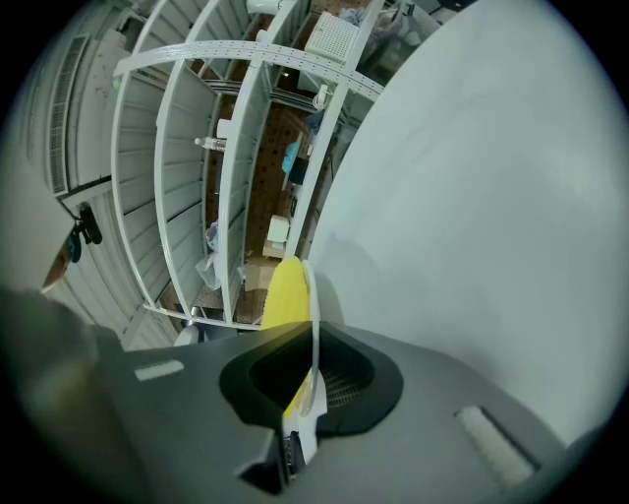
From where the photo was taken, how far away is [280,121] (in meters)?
0.961

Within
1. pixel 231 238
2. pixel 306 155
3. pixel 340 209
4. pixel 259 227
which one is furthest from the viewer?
pixel 259 227

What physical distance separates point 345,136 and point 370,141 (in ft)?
4.131

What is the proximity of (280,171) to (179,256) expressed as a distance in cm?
106.9

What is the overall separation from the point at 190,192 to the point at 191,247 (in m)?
0.474

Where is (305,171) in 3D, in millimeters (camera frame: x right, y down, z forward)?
(-66, -423, 748)

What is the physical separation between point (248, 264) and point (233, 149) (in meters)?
0.698

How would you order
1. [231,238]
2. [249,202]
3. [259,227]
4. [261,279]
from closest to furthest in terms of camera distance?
[231,238] < [261,279] < [249,202] < [259,227]

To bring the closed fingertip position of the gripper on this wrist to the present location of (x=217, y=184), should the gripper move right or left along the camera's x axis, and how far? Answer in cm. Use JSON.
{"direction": "left", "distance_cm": 51.0}

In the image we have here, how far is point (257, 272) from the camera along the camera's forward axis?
100.5cm

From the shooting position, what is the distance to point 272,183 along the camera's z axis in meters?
1.229

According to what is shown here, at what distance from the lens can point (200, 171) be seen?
97.0cm

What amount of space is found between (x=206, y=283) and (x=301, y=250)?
0.957m

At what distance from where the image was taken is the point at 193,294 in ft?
3.849

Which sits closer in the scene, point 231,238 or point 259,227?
point 231,238

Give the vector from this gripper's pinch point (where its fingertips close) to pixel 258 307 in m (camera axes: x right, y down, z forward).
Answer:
(-0.850, 0.791, 1.922)

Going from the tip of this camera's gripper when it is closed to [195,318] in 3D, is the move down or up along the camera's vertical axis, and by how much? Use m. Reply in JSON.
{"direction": "down", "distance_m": 0.613}

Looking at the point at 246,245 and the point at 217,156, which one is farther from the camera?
the point at 246,245

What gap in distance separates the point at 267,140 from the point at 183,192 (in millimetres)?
766

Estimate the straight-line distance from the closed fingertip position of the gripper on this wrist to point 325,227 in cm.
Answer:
11.3

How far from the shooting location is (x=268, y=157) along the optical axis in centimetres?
110.0

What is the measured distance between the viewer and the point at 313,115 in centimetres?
63.6

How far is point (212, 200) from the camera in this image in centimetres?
119.1

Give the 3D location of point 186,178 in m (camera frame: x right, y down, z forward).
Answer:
(-0.934, -0.510, 0.796)

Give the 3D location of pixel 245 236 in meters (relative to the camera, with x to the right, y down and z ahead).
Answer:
(-0.718, -0.134, 1.395)

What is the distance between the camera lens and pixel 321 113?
62.1 cm
